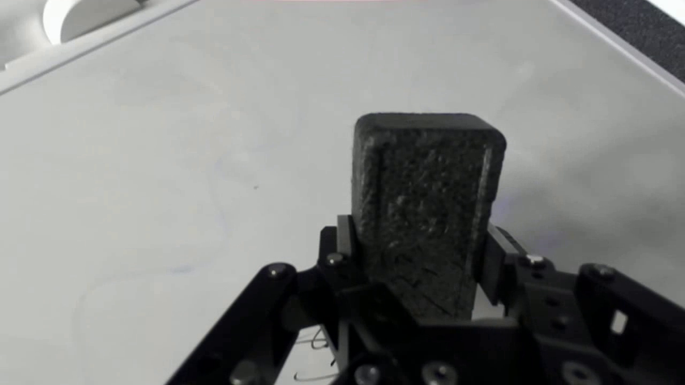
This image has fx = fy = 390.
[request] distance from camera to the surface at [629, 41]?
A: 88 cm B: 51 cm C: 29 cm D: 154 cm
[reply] B
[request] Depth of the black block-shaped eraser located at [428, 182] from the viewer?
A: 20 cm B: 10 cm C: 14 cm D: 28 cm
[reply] C
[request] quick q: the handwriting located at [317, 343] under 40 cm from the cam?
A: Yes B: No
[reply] A
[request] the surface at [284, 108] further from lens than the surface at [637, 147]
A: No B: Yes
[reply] A
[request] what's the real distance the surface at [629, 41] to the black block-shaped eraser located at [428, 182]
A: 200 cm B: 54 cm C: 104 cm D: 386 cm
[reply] B
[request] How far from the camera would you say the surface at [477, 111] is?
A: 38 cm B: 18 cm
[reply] A
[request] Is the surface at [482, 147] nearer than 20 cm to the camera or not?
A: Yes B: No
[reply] A
